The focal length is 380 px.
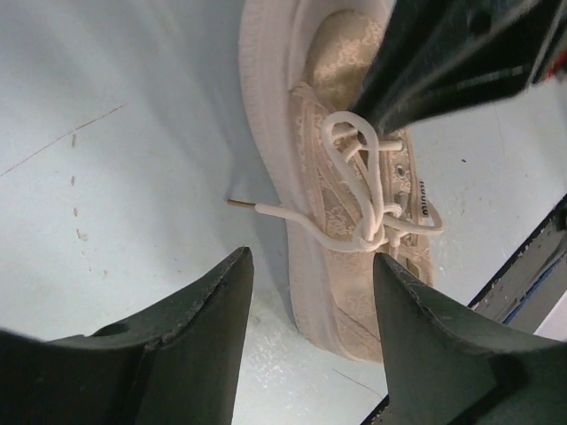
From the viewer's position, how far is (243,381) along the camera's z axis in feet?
0.863

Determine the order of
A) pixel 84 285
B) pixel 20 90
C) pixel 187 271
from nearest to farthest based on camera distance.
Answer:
pixel 20 90, pixel 84 285, pixel 187 271

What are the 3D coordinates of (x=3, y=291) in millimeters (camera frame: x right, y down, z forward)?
(-132, 38, 191)

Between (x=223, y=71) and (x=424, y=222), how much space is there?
148mm

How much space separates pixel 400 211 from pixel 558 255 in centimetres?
36.1

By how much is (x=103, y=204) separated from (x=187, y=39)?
0.098 metres

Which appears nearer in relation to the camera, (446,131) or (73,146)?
(73,146)

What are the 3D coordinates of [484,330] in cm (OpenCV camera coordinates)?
(3.9, 2.3, 7.1)

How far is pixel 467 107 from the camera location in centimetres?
17.4

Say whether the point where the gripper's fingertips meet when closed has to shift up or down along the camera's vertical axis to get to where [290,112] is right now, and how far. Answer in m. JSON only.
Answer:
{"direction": "up", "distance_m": 0.070}

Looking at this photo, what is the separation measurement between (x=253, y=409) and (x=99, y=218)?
16.9 cm

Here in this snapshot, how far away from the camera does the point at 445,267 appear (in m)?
0.346

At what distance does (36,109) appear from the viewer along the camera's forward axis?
0.184 meters

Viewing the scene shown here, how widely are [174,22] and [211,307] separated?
0.557 ft

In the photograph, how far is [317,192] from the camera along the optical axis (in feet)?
0.664

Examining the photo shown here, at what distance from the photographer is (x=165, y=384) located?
0.219 ft

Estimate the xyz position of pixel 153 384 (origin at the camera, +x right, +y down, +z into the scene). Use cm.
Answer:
(-2.0, 2.7, 6.2)

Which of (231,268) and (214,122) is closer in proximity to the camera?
(231,268)

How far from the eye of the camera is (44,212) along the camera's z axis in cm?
19.3

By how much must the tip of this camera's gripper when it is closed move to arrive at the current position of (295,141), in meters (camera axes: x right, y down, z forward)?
(-0.004, -0.056, 0.052)

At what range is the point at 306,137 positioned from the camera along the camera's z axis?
197 mm

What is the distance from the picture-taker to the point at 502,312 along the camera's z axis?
0.405 metres

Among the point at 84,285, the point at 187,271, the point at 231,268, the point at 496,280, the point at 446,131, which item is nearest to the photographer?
the point at 231,268

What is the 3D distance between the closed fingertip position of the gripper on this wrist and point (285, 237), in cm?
11.1

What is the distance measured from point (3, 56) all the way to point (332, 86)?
0.156m

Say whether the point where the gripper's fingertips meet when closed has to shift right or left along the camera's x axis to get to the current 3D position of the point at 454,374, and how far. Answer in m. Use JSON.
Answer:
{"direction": "right", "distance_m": 0.018}

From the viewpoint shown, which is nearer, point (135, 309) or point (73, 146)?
point (73, 146)
